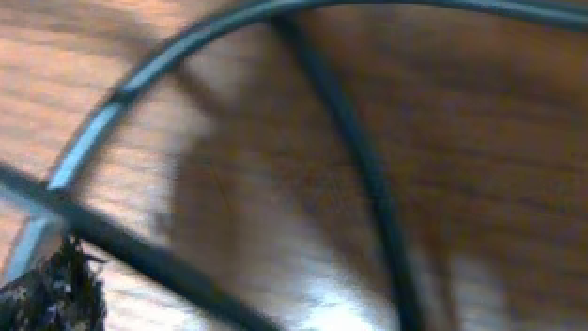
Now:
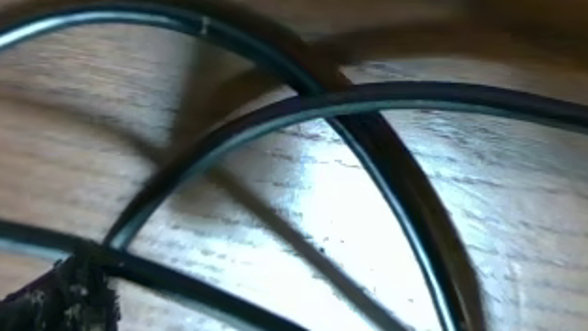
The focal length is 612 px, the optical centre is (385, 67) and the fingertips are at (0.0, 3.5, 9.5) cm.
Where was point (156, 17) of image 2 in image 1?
out of view
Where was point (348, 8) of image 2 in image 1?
out of view
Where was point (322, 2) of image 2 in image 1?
out of view
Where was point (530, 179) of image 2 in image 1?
[485, 102]
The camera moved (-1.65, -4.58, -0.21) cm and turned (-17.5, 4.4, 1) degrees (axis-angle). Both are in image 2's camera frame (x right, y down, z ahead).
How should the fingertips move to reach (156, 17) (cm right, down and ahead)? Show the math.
Same point in image 1: out of view, so can't triangulate
Depth by eye ≈ 10.0 cm
Right of the camera = (x − centre x) × depth / focal length = (156 − 385) × 10.0 / 612 = -3.7 cm
Down from the camera = (y − centre y) × depth / focal length = (17 − 67) × 10.0 / 612 = -0.8 cm
Offset = (right, down, depth) − fingertips = (-3.7, -0.8, 10.0) − (0.0, 3.5, 9.5) = (-3.7, -4.3, 0.5) cm
Between the fingers? no
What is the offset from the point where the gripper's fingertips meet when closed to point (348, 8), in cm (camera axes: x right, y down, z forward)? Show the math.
Same point in image 1: out of view, so can't triangulate
Depth by eye ≈ 9.9 cm
Right of the camera = (x − centre x) × depth / focal length = (348 − 385) × 9.9 / 612 = -0.6 cm
Down from the camera = (y − centre y) × depth / focal length = (8 − 67) × 9.9 / 612 = -1.0 cm
Offset = (right, down, depth) − fingertips = (-0.6, -1.0, 9.9) − (0.0, 3.5, 9.5) = (-0.6, -4.5, 0.4) cm
Between the fingers? no
